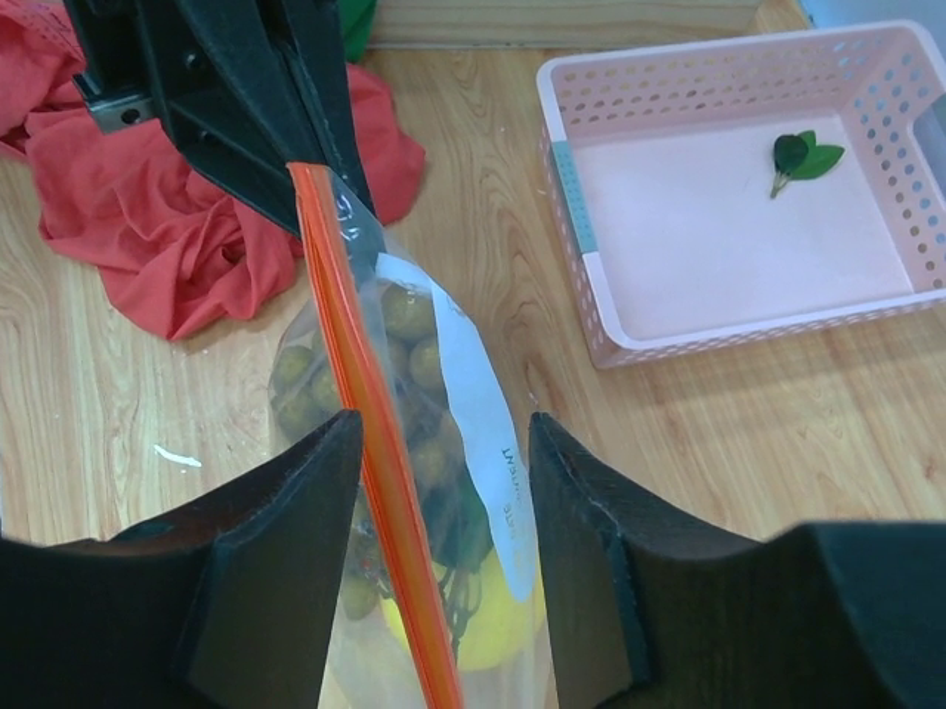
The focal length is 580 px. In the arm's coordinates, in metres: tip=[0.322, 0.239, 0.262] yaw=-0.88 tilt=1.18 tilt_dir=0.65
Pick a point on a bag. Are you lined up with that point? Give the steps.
Bag: pixel (458, 432)
Spot straight below the gripper: (438, 441)
Error right in the image ≈ 0.006 m
Error up in the image ≈ 0.003 m
Image right, in the arm's axes = (cos(yaw), sin(yaw)) = (cos(-0.88), sin(-0.88)) = (0.637, -0.771)
Image up, in the arm's axes = (-sin(yaw), cos(yaw)) = (0.771, 0.637)
Move = error right × image right + error up × image up = 0.006 × (0.637, -0.771) + 0.003 × (0.771, 0.637) = (0.006, -0.003) m
Goal = tip + move = (0.322, 0.239) + (0.006, -0.003) = (0.328, 0.236) m
Length of the move = √(0.006² + (-0.003)²) = 0.007 m
Lined up (within 0.02 m)? 0.007 < 0.02, so yes
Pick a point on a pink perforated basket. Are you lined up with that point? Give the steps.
Pink perforated basket: pixel (688, 262)
Spot straight below the gripper: (438, 441)
Error right in the image ≈ 0.200 m
Error up in the image ≈ 0.172 m
Image right, in the arm's axes = (cos(yaw), sin(yaw)) = (cos(-0.88), sin(-0.88)) = (0.637, -0.771)
Image up, in the arm's axes = (-sin(yaw), cos(yaw)) = (0.771, 0.637)
Move = error right × image right + error up × image up = 0.200 × (0.637, -0.771) + 0.172 × (0.771, 0.637) = (0.260, -0.045) m
Goal = tip + move = (0.322, 0.239) + (0.260, -0.045) = (0.582, 0.194) m
Length of the move = √(0.260² + (-0.045)²) = 0.264 m
Lined up (within 0.02 m)? 0.264 ≥ 0.02, so no
